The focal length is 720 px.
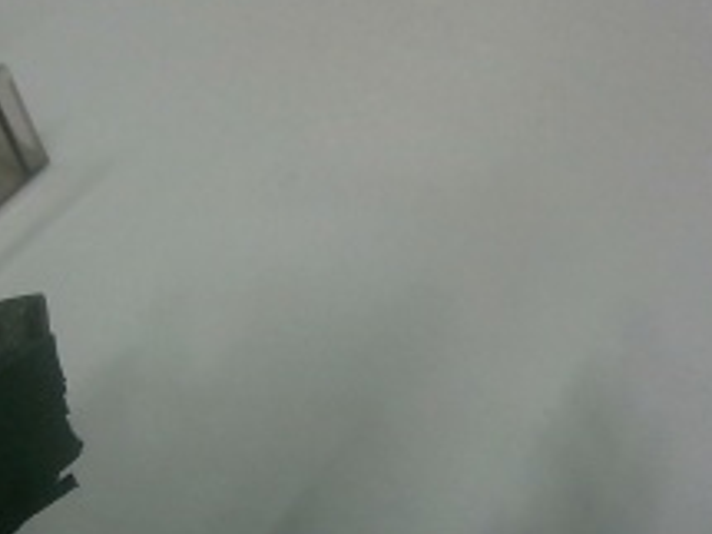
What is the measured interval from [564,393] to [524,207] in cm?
4.9

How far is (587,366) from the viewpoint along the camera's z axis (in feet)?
0.492

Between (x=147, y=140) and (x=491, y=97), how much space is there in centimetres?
9.2

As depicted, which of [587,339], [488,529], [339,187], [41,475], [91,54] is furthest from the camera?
[91,54]

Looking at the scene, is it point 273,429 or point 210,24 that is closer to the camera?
point 273,429

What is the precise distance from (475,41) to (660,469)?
13.0 centimetres

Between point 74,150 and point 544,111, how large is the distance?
0.123 m

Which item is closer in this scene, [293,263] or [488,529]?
[488,529]

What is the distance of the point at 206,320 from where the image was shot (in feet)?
0.504

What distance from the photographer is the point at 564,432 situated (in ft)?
0.463

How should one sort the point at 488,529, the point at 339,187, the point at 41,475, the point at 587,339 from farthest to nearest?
the point at 339,187, the point at 587,339, the point at 488,529, the point at 41,475

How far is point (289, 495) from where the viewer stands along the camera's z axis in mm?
132

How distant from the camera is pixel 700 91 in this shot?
201 mm

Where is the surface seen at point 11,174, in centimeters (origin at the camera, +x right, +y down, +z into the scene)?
(-8.2, -2.2, 17.0)

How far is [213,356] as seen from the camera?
148mm

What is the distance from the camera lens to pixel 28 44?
20.5cm

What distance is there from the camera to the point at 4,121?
161 mm

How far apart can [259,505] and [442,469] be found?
0.035 metres

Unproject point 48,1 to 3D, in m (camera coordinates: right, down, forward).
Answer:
(-0.093, -0.080, 0.217)

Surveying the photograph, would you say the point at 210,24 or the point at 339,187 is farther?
the point at 210,24

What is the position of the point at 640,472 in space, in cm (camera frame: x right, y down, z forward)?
(5.5, 4.0, 13.7)

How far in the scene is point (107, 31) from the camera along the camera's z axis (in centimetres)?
20.9

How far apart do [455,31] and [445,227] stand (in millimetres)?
74
